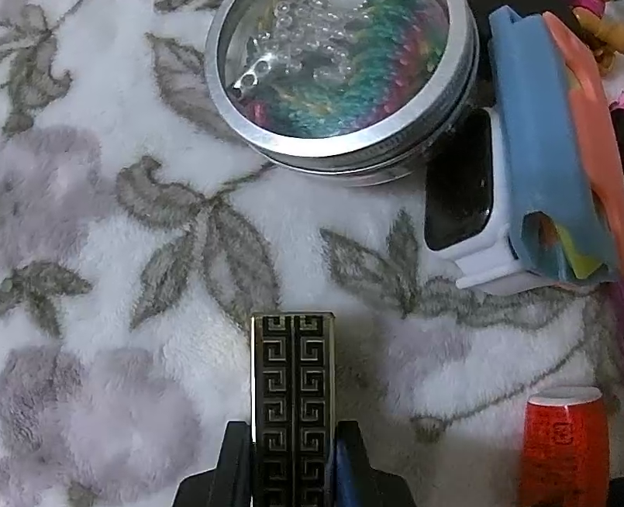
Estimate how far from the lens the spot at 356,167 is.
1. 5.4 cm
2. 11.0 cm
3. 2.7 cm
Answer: 2.
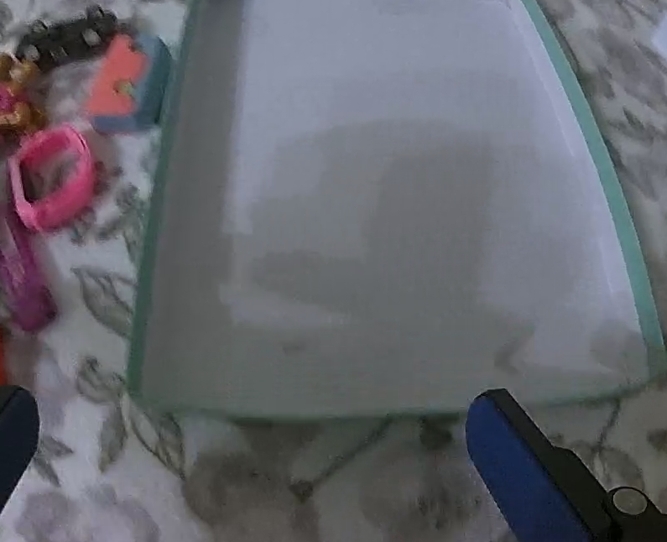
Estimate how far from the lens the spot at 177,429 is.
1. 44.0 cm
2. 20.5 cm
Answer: 2.
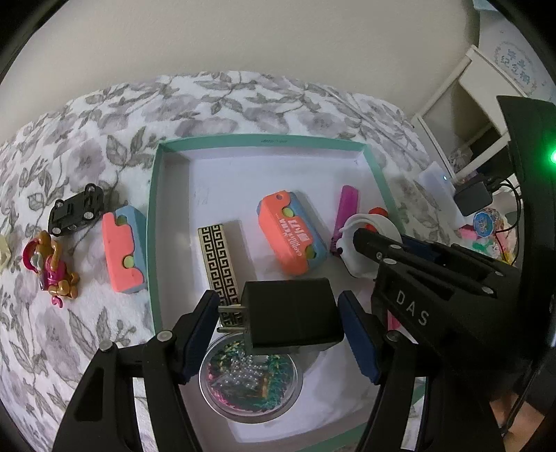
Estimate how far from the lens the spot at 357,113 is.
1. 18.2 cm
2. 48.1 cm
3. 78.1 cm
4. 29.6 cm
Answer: 4.
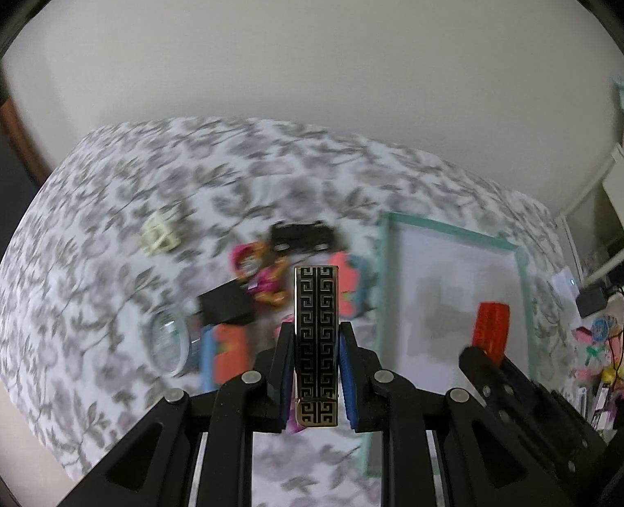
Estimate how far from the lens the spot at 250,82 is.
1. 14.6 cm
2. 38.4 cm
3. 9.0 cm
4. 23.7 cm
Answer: 2.
